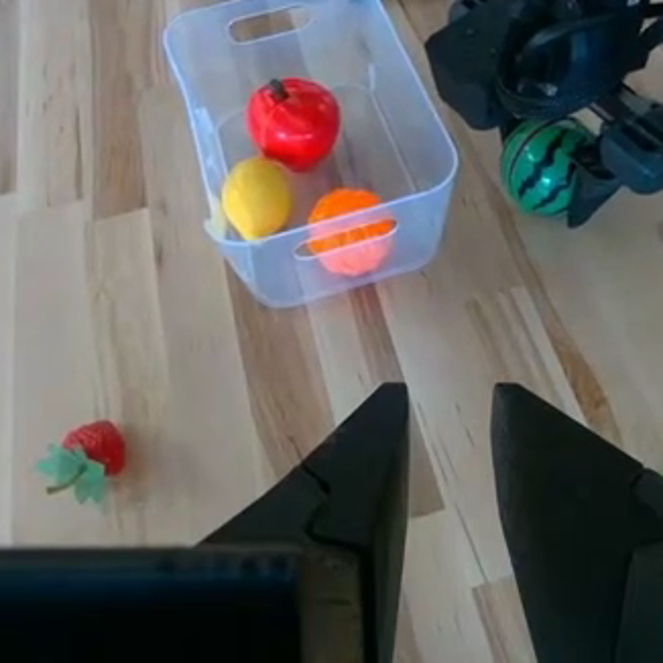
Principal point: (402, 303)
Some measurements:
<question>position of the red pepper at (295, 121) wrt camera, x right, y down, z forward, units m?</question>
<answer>(-0.066, -0.113, 0.407)</answer>
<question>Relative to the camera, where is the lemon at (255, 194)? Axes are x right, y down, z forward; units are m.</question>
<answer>(-0.086, -0.065, 0.388)</answer>
